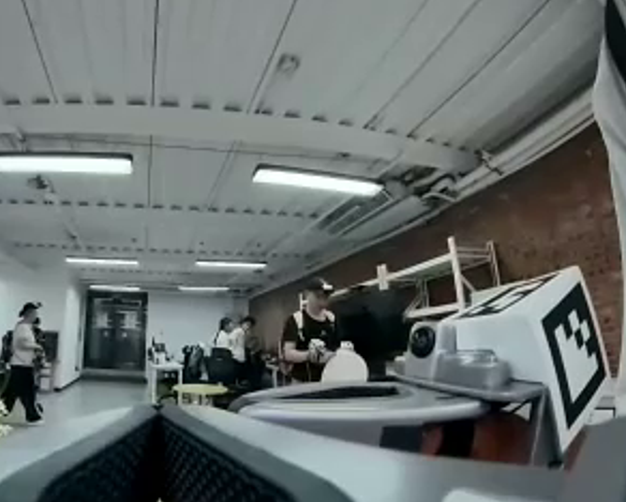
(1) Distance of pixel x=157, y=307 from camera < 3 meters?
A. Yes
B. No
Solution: B
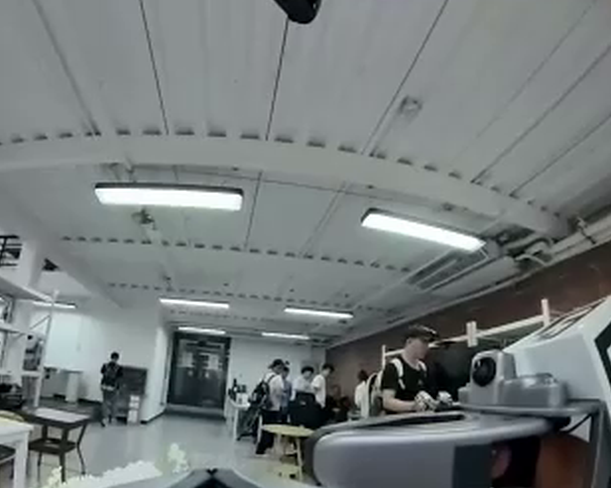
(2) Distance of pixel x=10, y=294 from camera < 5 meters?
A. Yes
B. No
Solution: A
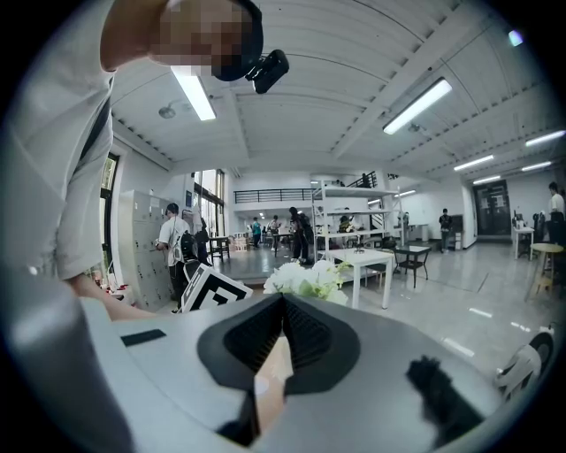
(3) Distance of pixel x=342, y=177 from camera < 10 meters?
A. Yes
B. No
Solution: A
